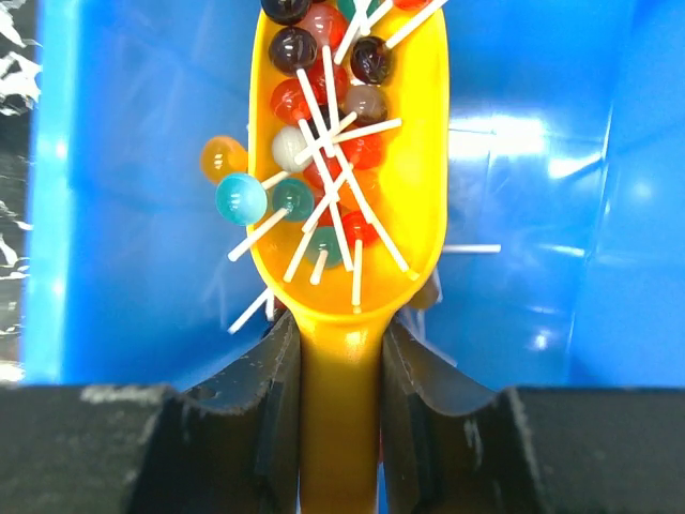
Estimate the camera's range to pixel 33,77.
Answer:
Estimated at 11 in.
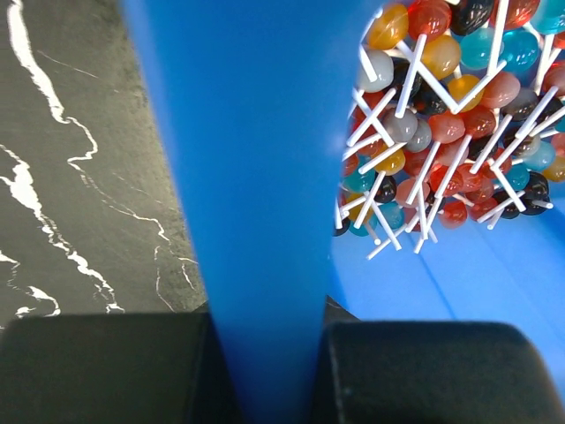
Estimate the camera's range to pixel 101,297.
Answer:
Estimated at 9 in.
